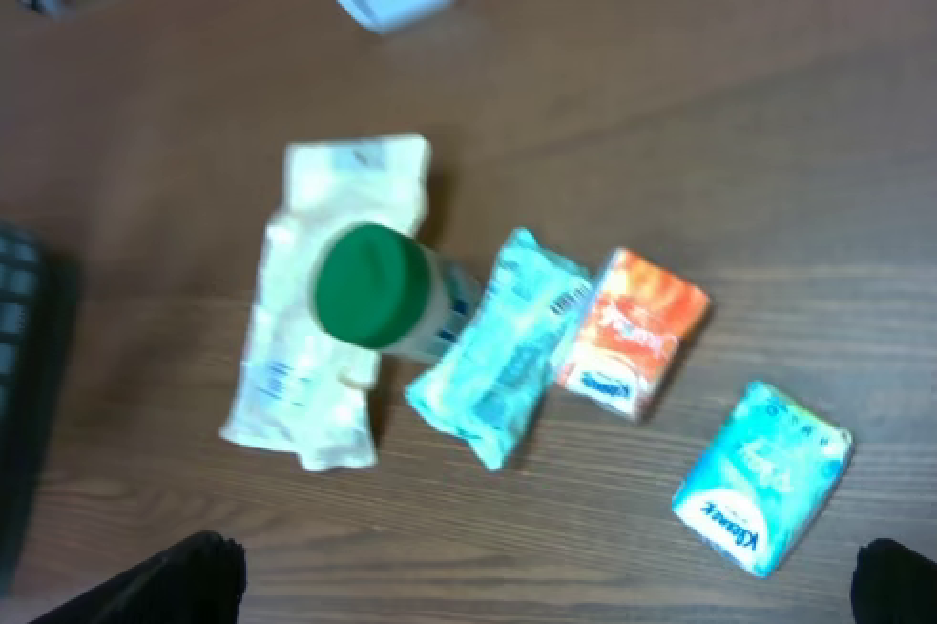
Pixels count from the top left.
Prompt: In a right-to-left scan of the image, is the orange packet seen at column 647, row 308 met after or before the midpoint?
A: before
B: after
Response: A

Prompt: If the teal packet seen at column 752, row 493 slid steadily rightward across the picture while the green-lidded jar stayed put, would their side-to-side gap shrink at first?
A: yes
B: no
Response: B

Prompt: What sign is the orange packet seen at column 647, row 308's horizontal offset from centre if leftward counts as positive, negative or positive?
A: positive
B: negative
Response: B

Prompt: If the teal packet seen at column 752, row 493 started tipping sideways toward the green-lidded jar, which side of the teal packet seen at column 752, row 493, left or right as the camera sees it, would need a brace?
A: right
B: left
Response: B

